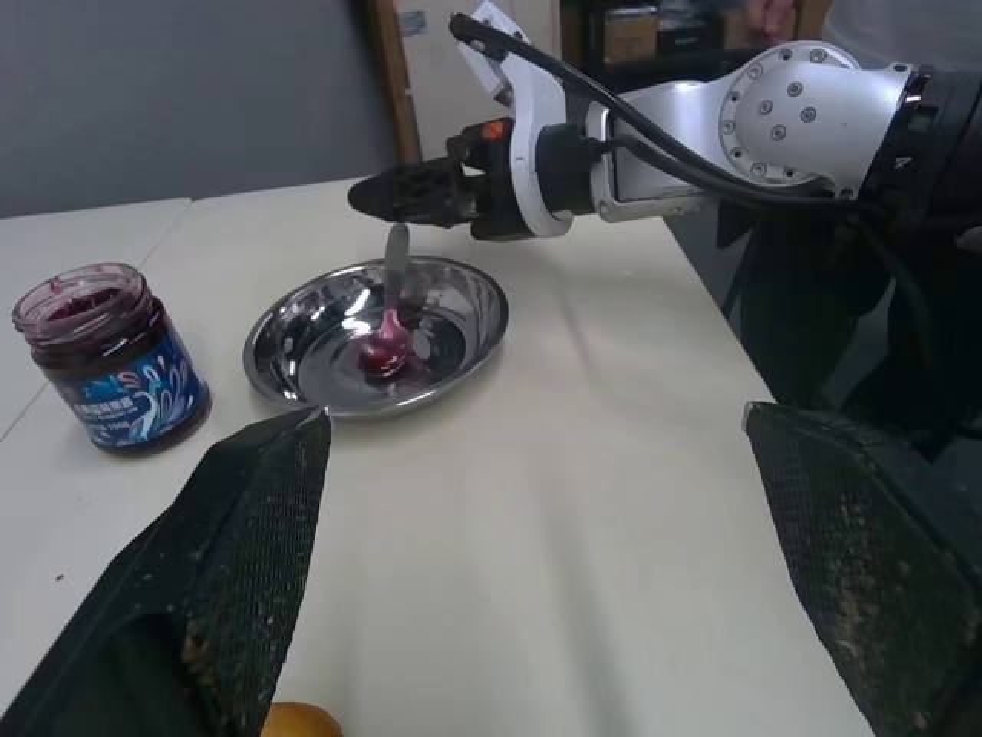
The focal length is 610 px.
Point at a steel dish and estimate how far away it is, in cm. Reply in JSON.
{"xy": [293, 330], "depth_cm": 33.4}
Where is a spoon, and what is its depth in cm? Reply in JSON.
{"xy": [393, 307], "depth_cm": 33.7}
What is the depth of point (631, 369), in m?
0.305
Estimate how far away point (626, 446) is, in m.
0.266
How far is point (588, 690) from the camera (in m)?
0.189
